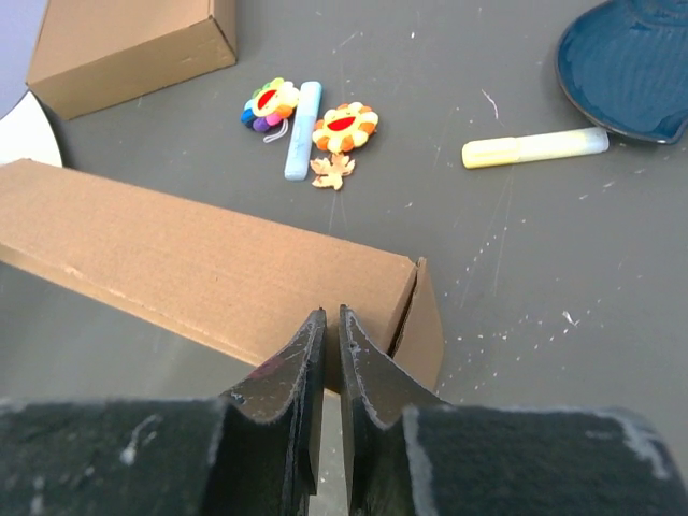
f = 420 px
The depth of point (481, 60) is seventeen inches.
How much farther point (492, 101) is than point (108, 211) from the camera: eight inches.
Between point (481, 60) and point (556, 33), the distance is three inches.
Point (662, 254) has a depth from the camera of twelve inches.
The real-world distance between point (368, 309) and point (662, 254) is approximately eleven inches.
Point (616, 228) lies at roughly thirteen inches from the camera.
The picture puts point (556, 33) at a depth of seventeen inches.
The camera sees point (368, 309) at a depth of six inches.
